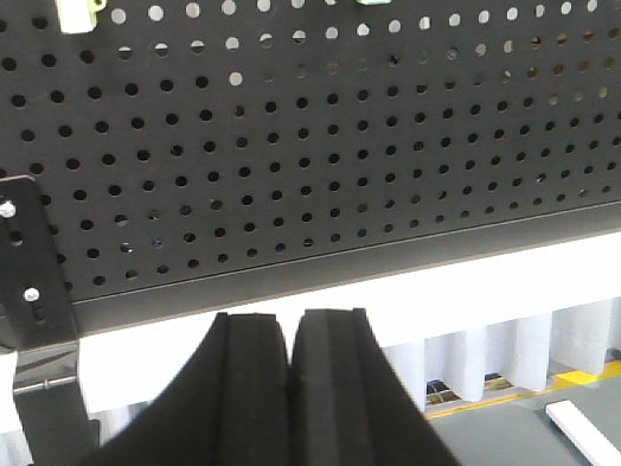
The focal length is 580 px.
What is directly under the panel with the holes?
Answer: A white surface is directly under the dark perforated panel.
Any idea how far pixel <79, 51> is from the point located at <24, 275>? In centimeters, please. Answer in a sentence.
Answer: The distance is about 11.2 cm.
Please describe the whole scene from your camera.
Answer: A dark panel with rows of round holes fills the upper part of the view, with a plain white surface below it. Two dark gripper fingers reach up from the bottom edge, and pale ribbed shapes, a yellow strip and a grey floor show at the lower right.
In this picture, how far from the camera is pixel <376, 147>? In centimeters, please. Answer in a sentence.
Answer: It's about 30.8 cm away.
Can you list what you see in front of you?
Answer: I can see a dark pegboard panel full of holes, a white surface below it, dark gripper fingers, pale ribbed shapes and a yellow strip near the floor.
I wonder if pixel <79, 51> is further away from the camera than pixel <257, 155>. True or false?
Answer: False.
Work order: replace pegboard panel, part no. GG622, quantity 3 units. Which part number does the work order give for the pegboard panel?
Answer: The work order gives part number GG622 for the pegboard panel.
